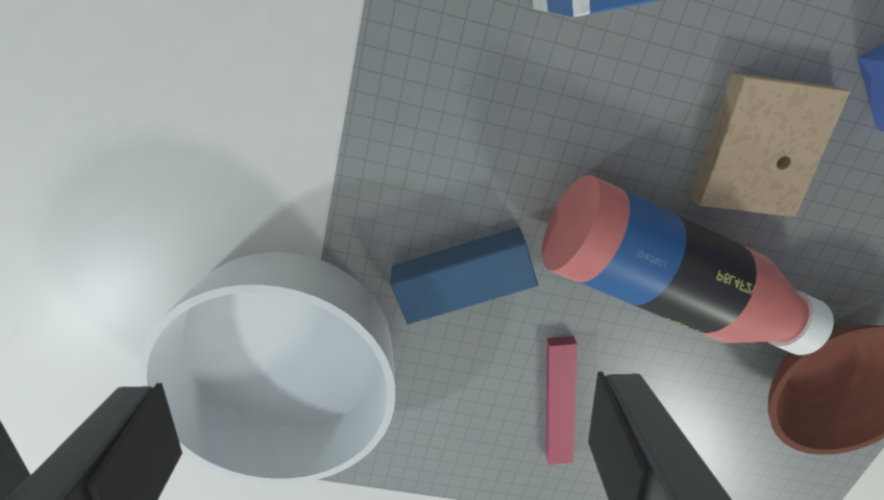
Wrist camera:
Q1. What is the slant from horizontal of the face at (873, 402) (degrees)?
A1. 51

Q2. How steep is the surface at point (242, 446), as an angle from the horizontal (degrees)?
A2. 85

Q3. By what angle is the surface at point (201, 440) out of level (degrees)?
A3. 86

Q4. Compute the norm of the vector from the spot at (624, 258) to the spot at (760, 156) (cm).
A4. 8.5

